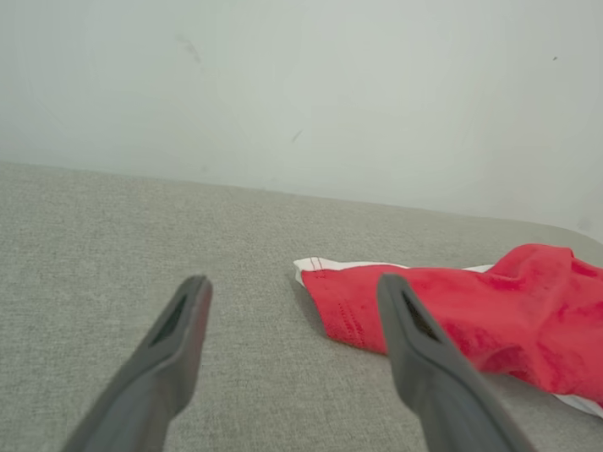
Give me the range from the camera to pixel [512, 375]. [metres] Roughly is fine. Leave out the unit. 0.25
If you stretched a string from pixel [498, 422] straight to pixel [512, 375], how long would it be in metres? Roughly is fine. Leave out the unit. 0.22
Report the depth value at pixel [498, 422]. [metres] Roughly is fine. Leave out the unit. 0.07
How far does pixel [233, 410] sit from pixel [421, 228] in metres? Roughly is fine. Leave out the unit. 0.29
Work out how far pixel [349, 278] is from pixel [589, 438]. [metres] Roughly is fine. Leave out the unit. 0.16
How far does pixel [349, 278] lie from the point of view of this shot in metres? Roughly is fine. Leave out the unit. 0.25
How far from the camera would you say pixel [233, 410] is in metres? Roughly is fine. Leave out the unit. 0.18
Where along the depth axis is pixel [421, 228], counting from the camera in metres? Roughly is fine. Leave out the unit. 0.42
